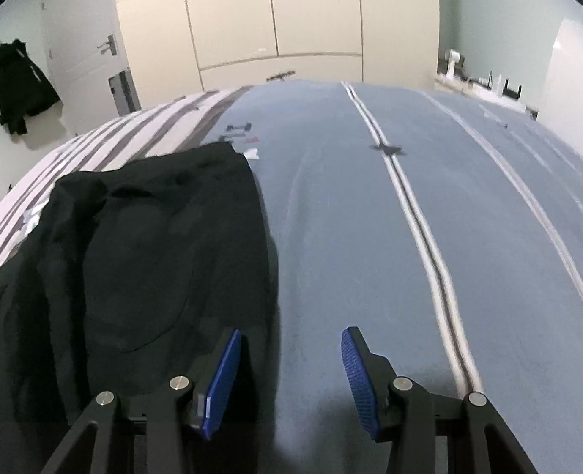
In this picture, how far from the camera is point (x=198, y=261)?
158 mm
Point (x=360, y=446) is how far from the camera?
86 mm
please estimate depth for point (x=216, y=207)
195 mm
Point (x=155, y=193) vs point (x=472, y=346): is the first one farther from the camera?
yes
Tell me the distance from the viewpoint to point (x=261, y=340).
124 mm
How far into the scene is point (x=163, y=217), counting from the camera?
194 mm
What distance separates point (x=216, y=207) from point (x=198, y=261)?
53 mm
